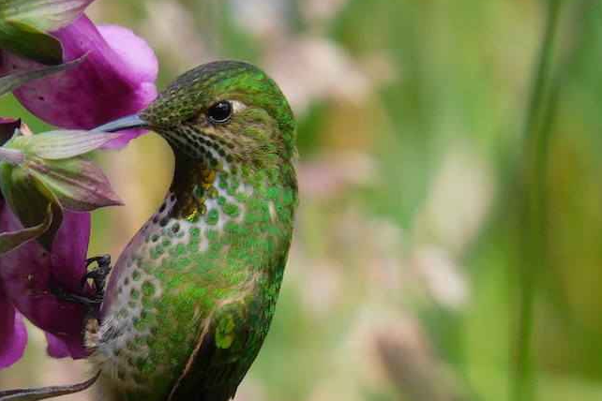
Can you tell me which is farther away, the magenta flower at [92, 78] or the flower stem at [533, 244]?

the flower stem

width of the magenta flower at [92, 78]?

approx. 22mm

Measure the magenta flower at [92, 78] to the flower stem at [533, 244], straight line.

approx. 134mm

